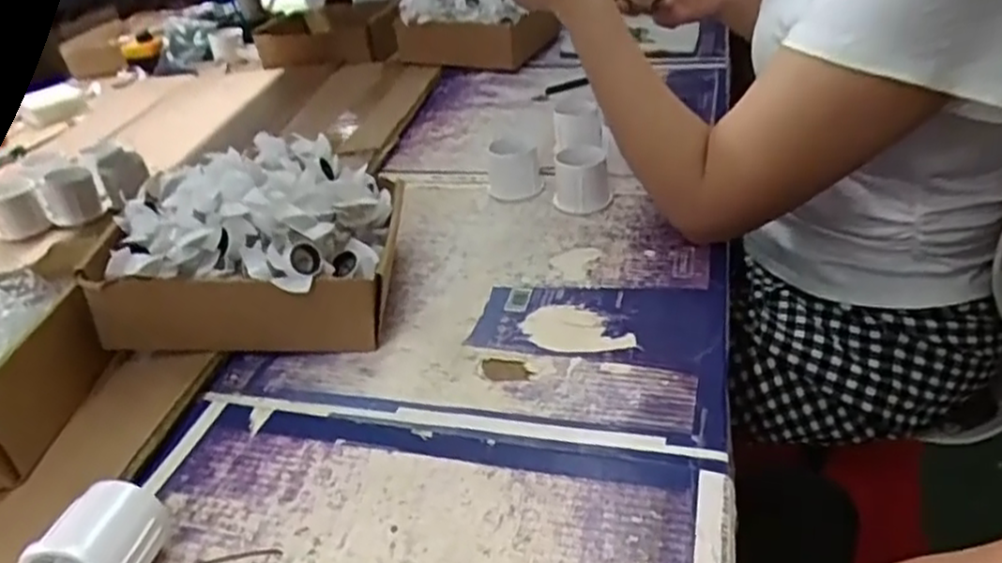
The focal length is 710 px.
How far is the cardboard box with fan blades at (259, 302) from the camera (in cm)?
58.3
